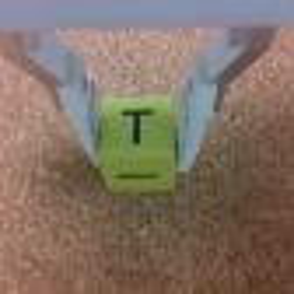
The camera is 168 mm above the table.
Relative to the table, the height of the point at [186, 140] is 30 mm.
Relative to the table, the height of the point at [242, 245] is 0 mm.
